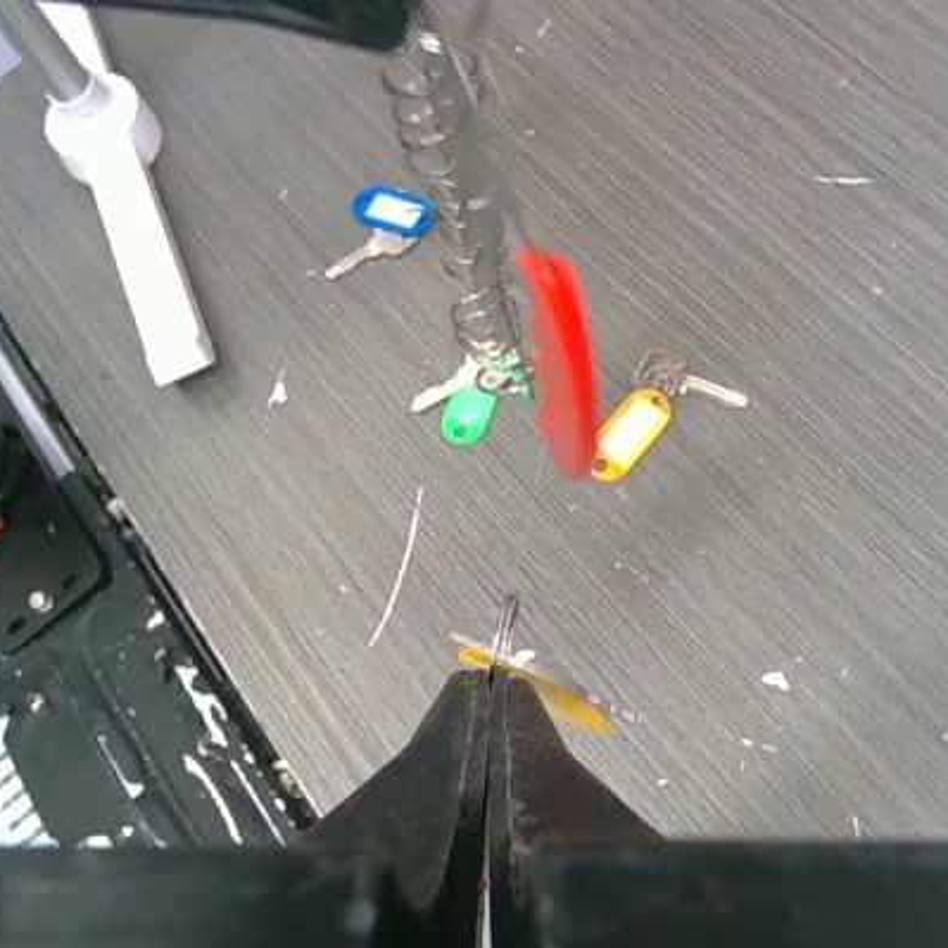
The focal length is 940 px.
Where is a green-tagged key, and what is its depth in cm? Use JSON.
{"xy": [471, 409], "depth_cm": 44.5}
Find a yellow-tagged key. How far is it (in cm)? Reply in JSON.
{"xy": [645, 414], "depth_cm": 42.3}
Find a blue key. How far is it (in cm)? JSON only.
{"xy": [386, 207], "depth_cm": 48.5}
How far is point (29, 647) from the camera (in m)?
0.461
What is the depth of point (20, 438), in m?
0.488
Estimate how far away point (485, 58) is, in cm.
50.2
